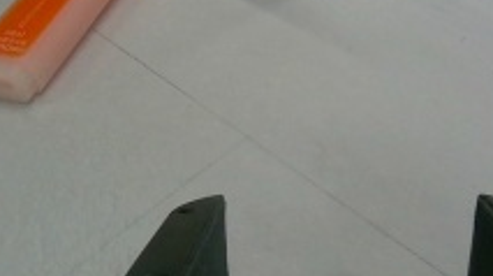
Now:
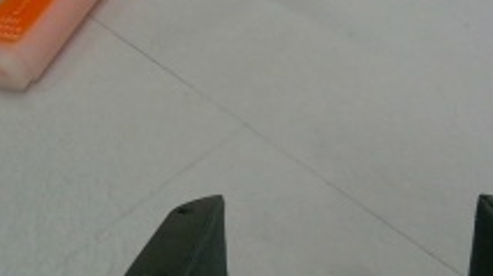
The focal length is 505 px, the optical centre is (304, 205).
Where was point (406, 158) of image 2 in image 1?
[404, 170]
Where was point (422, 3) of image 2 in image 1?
[418, 18]
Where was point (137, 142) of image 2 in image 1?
[141, 154]
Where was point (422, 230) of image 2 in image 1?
[421, 241]
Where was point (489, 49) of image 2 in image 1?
[484, 63]
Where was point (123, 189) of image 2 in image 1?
[128, 200]
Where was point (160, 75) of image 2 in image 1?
[163, 87]
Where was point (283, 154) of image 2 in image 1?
[284, 166]
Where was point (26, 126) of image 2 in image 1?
[31, 138]
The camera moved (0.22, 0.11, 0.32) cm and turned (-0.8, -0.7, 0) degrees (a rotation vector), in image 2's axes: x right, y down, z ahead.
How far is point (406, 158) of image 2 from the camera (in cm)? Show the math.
Same point in image 1: (404, 170)
Lens distortion: small
Without the rotation = (404, 170) rotated by (0.8, 0.7, 0) degrees = (411, 163)
Parallax in x = 411 - 406 = 5 px, too small to triangulate
Depth ≈ 15.7 cm
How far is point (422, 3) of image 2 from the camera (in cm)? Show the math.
Same point in image 1: (418, 18)
Lens distortion: small
Without the rotation = (418, 18) rotated by (0.8, 0.7, 0) degrees = (425, 9)
Parallax in y = 9 - 3 = 6 px, too small to triangulate
Depth ≈ 20.5 cm
